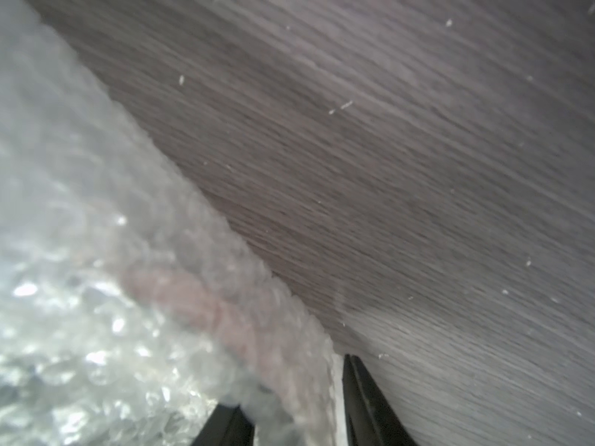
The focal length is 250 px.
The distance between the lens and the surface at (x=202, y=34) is 8.2cm.
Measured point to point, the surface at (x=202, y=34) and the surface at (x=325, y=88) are 4.3cm apart.
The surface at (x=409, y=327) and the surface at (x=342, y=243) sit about 4.8cm from each other.
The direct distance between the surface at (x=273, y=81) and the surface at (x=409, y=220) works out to 6.8cm.
